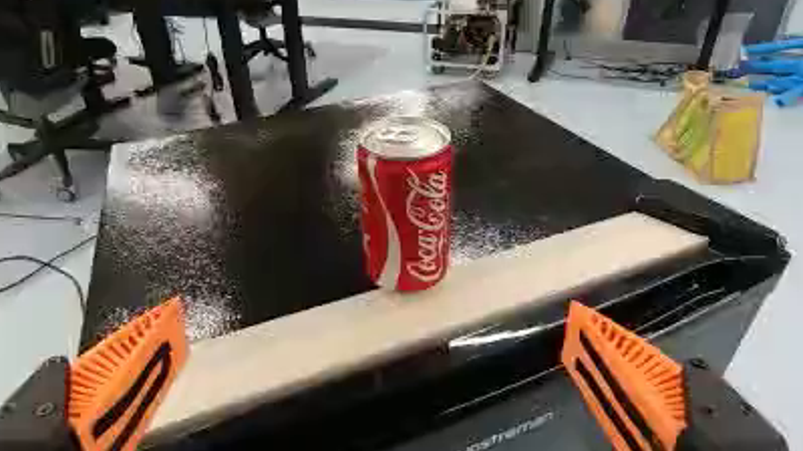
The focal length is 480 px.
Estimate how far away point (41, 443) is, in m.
0.110
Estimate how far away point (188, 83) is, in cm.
319.4
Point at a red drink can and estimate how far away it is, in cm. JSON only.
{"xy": [409, 208], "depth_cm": 27.7}
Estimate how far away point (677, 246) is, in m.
0.347
